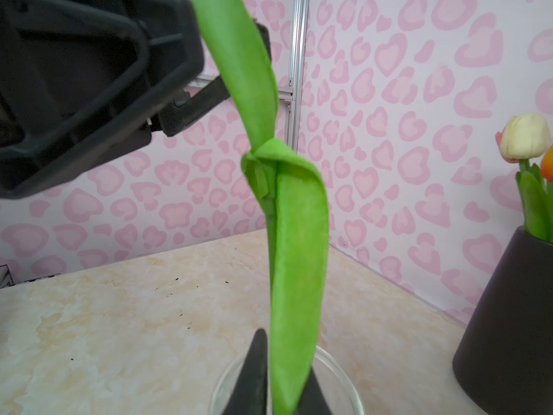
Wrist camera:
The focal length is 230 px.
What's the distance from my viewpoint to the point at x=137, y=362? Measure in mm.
The depth of the point at x=137, y=362 is 320 millimetres.
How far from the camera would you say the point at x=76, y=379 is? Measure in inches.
From the lens, the point at x=76, y=379 is about 11.6 inches away.
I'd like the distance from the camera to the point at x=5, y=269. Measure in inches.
The estimated depth of the point at x=5, y=269 from the camera is 19.2 inches.
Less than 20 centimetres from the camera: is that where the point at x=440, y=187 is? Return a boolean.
False
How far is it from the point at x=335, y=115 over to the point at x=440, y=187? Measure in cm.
In the real scene, the point at x=335, y=115 and the point at x=440, y=187 are separated by 31.9 centimetres, point to point.
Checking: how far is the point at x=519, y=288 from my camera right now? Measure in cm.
In camera coordinates, the point at x=519, y=288 has a depth of 25.4 centimetres.
